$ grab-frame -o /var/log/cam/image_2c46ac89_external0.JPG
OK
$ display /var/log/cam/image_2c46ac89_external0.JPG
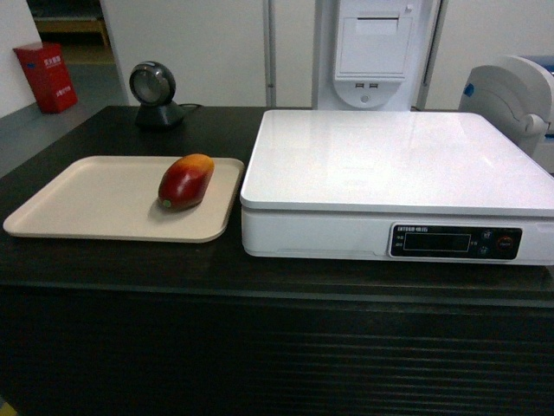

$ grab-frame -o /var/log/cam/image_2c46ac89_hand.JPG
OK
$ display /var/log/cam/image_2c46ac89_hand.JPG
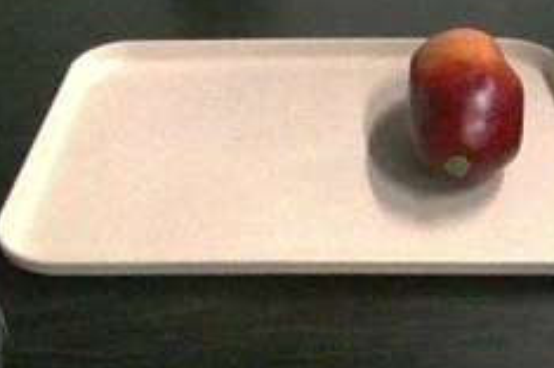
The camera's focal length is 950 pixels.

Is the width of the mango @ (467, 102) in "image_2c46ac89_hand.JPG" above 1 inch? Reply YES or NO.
YES
